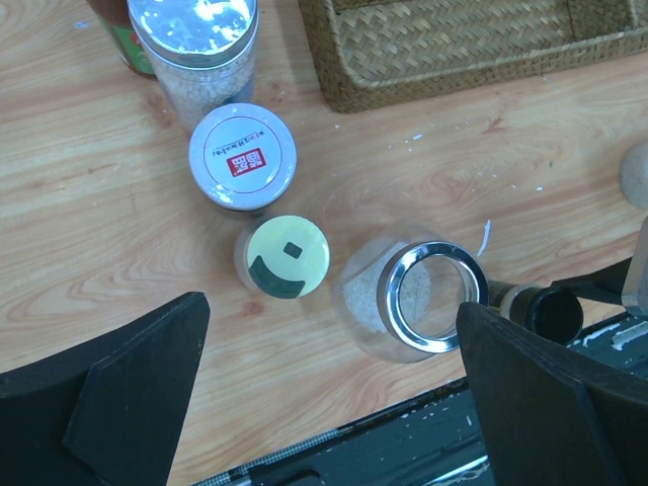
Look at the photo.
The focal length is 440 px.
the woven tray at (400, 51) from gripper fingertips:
29.4 cm
